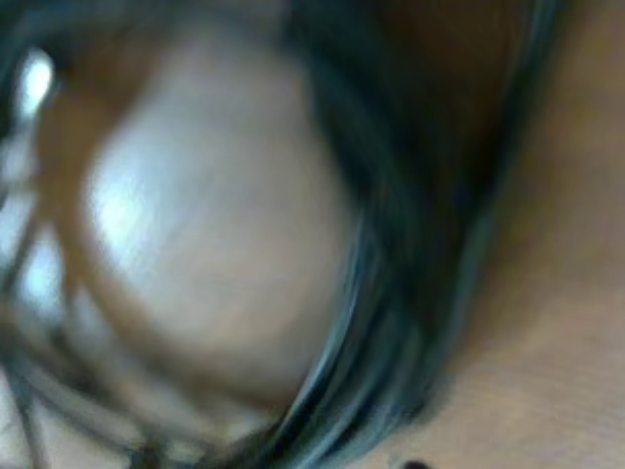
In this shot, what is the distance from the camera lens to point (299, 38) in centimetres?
9.1

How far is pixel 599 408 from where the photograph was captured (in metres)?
0.096

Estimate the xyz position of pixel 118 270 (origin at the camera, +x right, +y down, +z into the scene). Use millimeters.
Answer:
(-37, 7, 125)

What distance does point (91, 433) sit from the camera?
0.495 ft

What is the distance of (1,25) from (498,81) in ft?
0.274

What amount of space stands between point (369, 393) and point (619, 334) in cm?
3.9

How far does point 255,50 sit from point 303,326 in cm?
4.5

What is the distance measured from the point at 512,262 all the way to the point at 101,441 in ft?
0.344

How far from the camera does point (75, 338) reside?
139 millimetres

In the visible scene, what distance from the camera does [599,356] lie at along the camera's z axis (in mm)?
93

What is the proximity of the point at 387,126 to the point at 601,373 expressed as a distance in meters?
0.045

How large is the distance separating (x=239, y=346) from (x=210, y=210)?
26 mm

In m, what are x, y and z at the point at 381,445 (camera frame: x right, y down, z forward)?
(0.012, 0.037, 0.116)

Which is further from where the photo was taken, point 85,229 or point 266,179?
point 85,229

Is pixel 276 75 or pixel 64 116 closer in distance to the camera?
pixel 276 75

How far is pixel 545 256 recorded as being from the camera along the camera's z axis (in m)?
0.090

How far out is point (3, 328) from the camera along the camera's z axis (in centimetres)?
14.9

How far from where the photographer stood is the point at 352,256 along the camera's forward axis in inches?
3.97

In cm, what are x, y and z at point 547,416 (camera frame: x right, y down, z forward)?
(3.5, 2.7, 10.0)

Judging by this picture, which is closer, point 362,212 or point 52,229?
point 362,212

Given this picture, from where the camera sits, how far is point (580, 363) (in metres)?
0.094
